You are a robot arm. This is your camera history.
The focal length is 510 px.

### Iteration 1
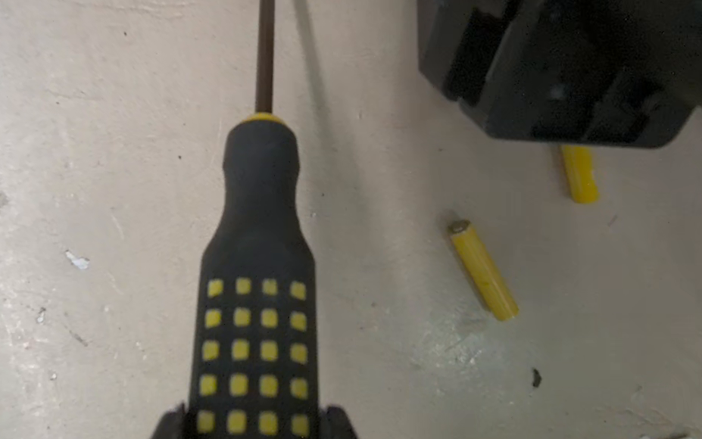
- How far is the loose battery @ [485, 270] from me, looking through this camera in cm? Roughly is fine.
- The camera is 23cm from the loose battery @ [485, 270].
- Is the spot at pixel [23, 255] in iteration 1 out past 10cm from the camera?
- yes
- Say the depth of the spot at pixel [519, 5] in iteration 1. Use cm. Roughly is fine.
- Depth: 12cm.

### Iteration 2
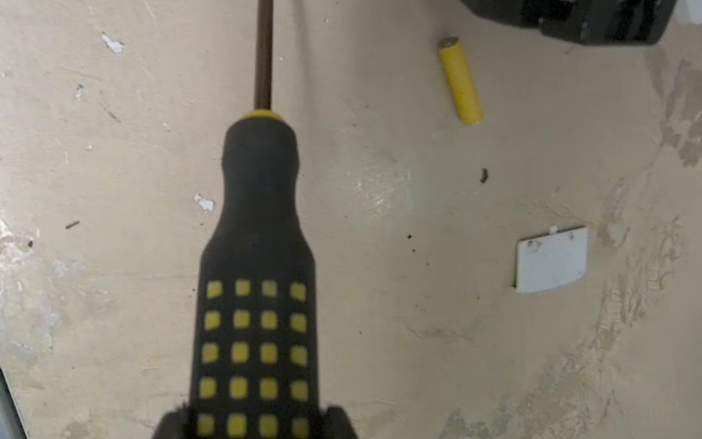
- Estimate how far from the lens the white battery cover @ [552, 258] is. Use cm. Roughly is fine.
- I'd estimate 35cm.
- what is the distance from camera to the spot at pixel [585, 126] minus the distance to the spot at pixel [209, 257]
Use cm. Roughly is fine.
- My estimate is 23cm.

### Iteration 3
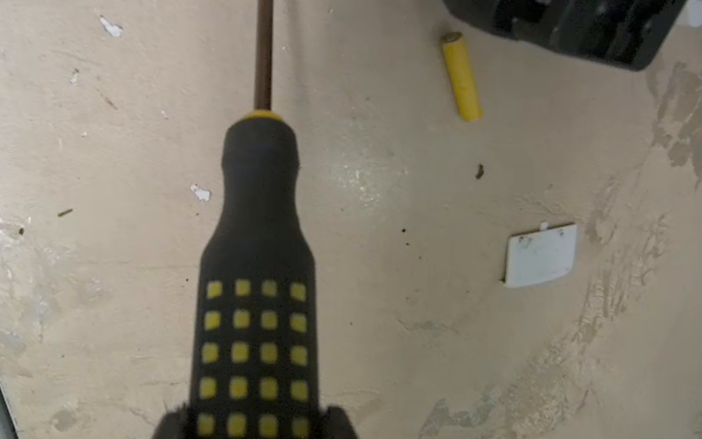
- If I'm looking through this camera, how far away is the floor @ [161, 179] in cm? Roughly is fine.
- Estimated at 22cm.

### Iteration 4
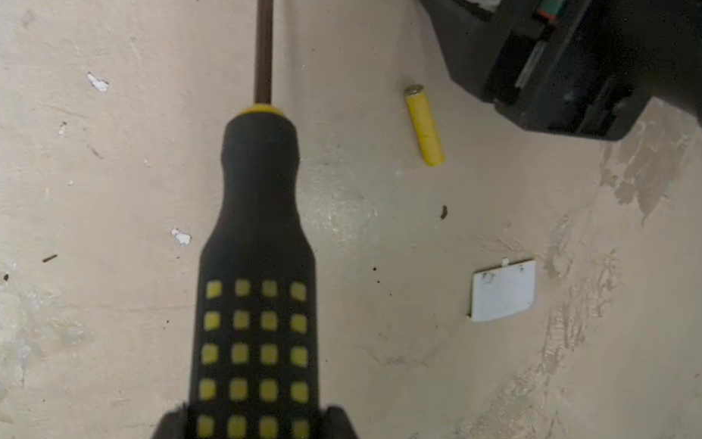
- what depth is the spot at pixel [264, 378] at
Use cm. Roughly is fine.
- Maybe 8cm.

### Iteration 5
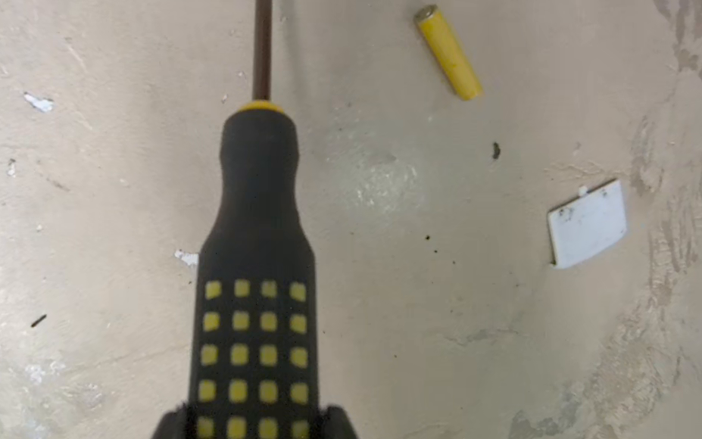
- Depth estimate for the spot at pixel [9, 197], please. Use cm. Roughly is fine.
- I'd estimate 16cm.
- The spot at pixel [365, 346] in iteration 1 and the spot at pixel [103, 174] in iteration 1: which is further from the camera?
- The spot at pixel [365, 346] in iteration 1, by depth.
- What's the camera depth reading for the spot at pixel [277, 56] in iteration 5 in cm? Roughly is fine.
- 19cm.
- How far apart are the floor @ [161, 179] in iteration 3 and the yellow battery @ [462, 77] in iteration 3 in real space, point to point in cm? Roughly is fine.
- Straight line: 15cm.
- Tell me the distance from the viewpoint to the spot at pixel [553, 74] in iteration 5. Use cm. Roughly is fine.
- 27cm.
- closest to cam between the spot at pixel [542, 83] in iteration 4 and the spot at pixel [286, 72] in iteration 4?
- The closer one is the spot at pixel [542, 83] in iteration 4.
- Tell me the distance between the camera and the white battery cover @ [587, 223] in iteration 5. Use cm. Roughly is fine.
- Maybe 31cm.
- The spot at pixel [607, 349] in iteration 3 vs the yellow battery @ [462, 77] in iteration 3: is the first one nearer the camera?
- no
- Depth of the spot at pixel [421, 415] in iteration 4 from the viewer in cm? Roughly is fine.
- It's about 38cm away.
